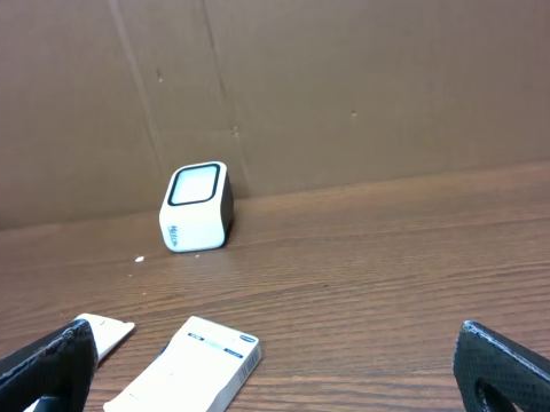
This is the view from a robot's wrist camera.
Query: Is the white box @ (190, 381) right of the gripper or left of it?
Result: left
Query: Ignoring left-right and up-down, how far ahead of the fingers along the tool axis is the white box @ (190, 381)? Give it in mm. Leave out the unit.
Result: 133
